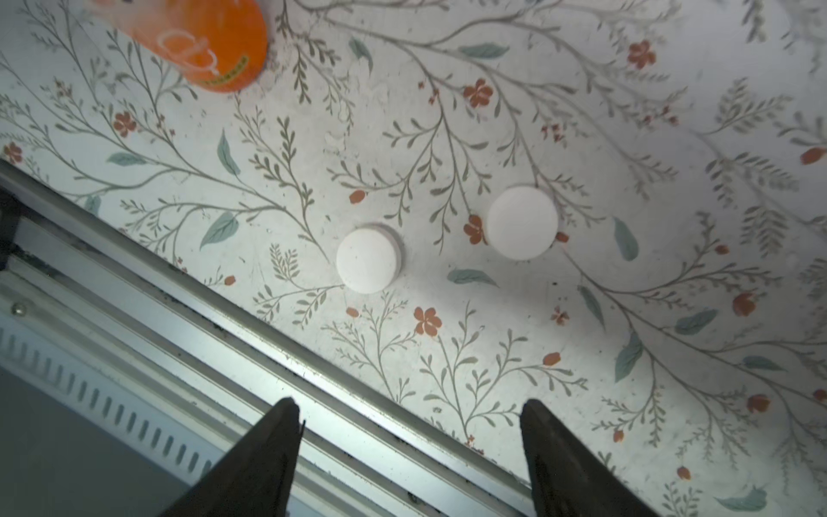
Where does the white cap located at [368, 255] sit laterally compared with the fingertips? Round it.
Left by 3 centimeters.

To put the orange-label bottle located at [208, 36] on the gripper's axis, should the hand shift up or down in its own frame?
Up.

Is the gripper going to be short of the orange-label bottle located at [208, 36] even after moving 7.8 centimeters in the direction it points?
Yes.

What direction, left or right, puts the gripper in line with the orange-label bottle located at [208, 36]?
Left.

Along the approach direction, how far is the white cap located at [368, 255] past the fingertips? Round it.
Around 9 centimeters.

